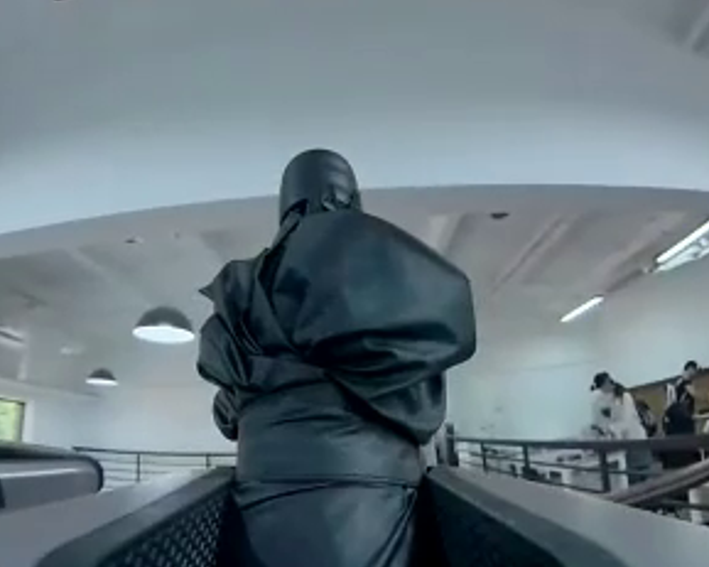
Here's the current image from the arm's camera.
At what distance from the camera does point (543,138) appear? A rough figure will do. The z-distance from the camera to point (543,138) is 158cm.
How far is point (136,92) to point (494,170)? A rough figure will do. Point (136,92) and point (494,170) sit about 186cm from each other.
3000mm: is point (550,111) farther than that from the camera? No.
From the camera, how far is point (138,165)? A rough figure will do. Point (138,165) has a depth from the camera of 151cm.
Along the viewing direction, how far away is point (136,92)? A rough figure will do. The distance from the camera to point (136,92) is 170cm.
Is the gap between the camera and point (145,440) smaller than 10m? Yes.
